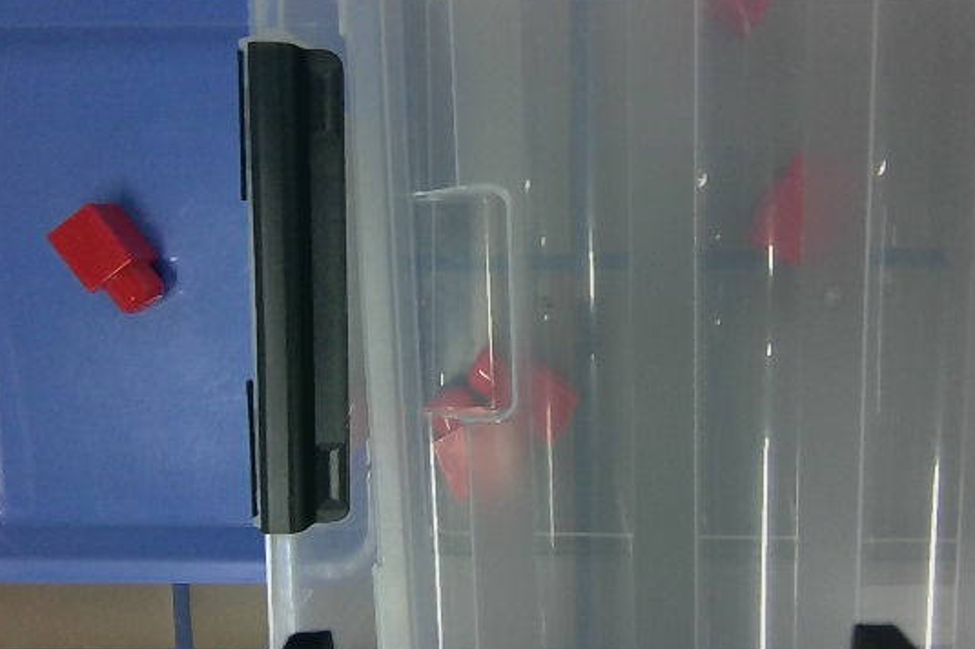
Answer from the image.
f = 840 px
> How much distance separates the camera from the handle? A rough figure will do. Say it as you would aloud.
thirty centimetres
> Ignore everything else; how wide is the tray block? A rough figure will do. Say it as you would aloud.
four centimetres
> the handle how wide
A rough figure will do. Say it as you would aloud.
three centimetres
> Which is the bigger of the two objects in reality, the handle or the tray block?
the handle
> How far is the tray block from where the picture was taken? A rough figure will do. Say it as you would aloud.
forty-four centimetres
